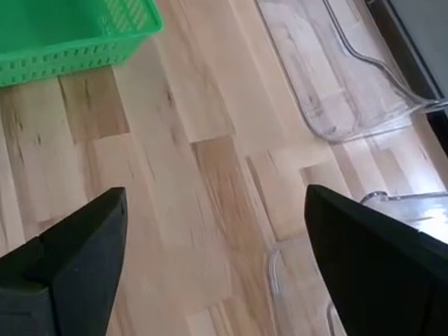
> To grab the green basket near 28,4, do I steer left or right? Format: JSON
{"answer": "left"}
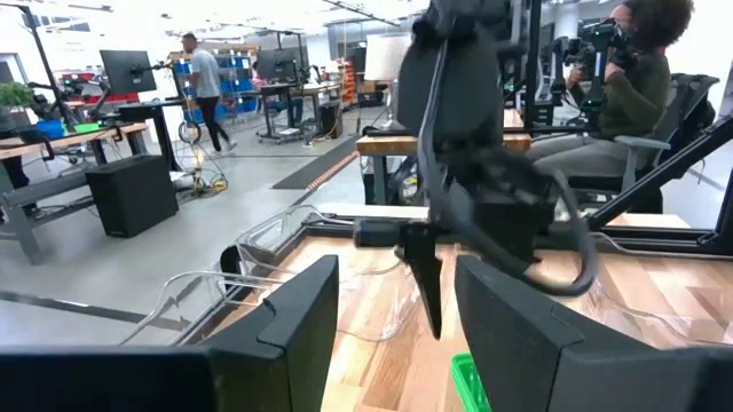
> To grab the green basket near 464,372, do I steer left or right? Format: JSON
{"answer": "right"}
